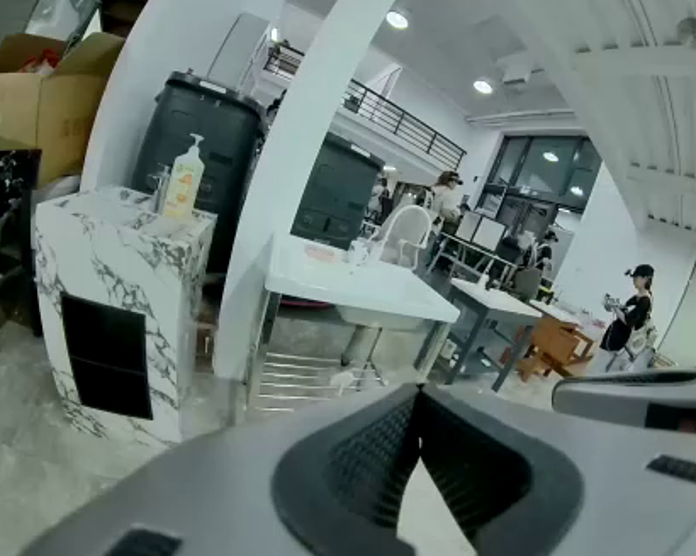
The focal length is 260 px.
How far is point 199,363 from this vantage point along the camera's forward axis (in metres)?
1.240

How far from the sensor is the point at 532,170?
209.46 inches

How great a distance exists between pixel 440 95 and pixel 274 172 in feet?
24.351

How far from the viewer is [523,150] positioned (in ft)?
18.210

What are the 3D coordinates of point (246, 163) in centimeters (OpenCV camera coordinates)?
(-54.7, -58.4, 128.0)

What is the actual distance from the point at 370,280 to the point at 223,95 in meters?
1.121

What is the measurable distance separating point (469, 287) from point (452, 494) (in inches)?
71.04

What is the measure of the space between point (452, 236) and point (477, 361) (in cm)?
207.3

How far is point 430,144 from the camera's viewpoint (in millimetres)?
6424

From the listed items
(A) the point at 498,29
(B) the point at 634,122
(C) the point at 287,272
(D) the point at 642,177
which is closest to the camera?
(C) the point at 287,272

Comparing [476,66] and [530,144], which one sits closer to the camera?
[476,66]

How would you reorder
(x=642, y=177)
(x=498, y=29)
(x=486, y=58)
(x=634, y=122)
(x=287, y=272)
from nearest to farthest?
(x=287, y=272)
(x=634, y=122)
(x=642, y=177)
(x=498, y=29)
(x=486, y=58)

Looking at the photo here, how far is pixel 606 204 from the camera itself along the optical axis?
3335 millimetres

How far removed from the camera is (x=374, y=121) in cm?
602.7

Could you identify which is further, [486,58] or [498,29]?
[486,58]

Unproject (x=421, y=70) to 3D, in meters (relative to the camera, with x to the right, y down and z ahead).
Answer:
(1.663, -5.501, 5.343)

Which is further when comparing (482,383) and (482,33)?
(482,33)

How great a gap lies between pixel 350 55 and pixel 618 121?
2.755 metres

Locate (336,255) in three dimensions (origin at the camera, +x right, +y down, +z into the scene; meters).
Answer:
(-0.051, -0.102, 1.163)

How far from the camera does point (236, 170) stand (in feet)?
4.105

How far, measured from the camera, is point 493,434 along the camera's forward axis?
60mm

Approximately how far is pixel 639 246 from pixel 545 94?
164.17 inches

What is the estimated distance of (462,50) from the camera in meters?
4.067
